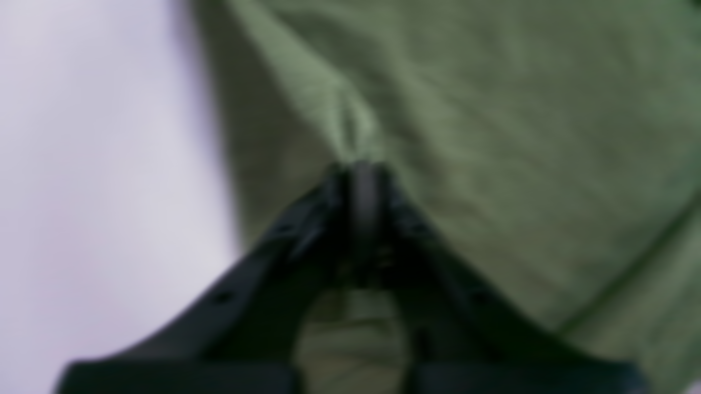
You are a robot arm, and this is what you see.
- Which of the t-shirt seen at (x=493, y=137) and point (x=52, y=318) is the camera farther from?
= point (x=52, y=318)
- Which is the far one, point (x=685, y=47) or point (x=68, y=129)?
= point (x=68, y=129)
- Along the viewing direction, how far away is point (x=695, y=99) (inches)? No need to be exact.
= 6
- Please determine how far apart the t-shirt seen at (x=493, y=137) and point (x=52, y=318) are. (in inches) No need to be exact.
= 11
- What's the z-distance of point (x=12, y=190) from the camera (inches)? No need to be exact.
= 7
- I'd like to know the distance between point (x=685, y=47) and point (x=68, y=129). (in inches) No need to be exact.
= 14
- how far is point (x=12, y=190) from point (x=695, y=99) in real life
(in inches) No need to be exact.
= 16
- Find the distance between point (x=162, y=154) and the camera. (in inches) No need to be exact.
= 7
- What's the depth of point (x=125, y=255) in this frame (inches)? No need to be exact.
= 7
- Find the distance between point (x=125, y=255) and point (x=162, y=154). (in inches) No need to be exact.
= 3
